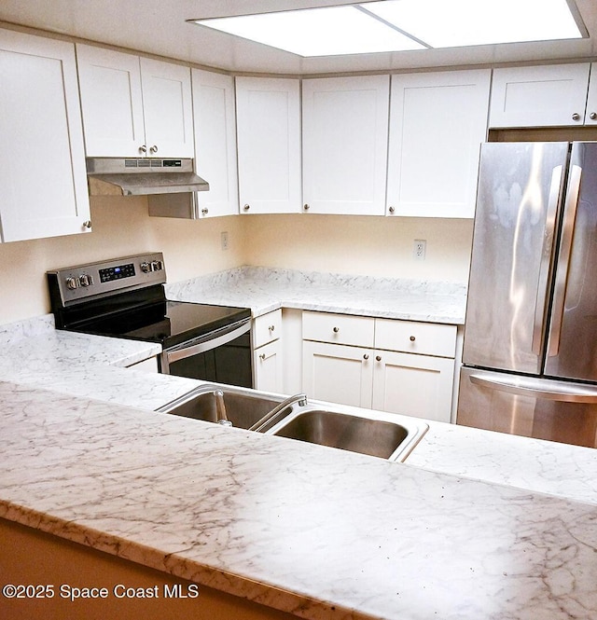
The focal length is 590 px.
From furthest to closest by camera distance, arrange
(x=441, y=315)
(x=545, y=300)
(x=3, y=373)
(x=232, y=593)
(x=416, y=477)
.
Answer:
(x=441, y=315) > (x=545, y=300) > (x=3, y=373) > (x=416, y=477) > (x=232, y=593)

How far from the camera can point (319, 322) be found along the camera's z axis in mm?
3389

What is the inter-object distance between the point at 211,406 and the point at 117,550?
1.02 meters

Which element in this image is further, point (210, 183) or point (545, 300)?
point (210, 183)

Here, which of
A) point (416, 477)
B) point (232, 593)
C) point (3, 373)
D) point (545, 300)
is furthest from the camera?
point (545, 300)

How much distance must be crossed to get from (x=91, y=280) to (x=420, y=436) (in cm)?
200

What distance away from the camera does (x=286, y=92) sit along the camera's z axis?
3395 mm

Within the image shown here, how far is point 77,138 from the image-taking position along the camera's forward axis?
7.97 feet

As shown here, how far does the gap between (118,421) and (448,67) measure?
2.64 meters

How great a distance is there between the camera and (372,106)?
10.7 feet

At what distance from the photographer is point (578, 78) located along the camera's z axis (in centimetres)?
283

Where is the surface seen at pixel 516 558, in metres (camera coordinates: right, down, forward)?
(0.29, 0.33, 0.77)

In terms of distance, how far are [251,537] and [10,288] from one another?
2.16m

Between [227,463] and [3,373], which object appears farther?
[3,373]

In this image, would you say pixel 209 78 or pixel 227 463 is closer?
pixel 227 463

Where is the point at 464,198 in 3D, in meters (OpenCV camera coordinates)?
(0.89, -0.60, 3.16)

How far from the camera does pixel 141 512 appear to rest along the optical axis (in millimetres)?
898

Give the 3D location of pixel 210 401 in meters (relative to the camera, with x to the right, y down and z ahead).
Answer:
(-0.28, 0.29, 1.86)

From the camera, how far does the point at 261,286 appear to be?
390cm

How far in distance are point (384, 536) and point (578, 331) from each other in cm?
212

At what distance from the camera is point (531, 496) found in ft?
3.07

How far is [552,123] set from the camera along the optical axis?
2924 millimetres

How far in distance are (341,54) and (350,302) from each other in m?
1.34
